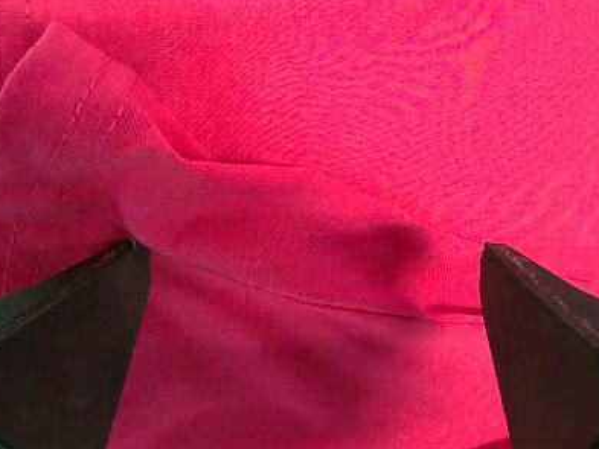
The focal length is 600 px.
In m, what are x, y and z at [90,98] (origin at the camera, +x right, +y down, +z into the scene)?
(-0.044, -0.027, 0.127)

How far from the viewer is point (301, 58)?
0.499 ft

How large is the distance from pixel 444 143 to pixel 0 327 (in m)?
0.126

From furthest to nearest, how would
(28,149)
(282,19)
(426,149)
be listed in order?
1. (426,149)
2. (282,19)
3. (28,149)

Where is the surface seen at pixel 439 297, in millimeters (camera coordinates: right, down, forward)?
(42, 22, 180)

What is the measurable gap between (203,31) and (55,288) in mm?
67

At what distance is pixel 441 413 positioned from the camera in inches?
7.48

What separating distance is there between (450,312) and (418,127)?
0.058m

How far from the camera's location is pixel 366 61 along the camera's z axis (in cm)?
15.9

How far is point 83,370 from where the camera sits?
11.8cm

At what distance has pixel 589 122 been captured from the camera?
189mm

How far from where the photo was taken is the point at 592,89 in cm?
18.7

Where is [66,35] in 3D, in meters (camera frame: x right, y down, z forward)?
(-0.049, -0.039, 0.125)

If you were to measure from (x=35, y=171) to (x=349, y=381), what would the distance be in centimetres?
10.5

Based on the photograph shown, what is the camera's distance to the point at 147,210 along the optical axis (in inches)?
5.55

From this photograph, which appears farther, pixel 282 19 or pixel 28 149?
pixel 282 19

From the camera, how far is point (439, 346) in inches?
7.23

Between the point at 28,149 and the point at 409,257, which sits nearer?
the point at 28,149

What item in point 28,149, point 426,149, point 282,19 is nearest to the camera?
point 28,149

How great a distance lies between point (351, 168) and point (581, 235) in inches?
3.57

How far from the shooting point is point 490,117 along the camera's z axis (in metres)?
0.177

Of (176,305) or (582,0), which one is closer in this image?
(176,305)

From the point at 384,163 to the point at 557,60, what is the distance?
0.067 meters
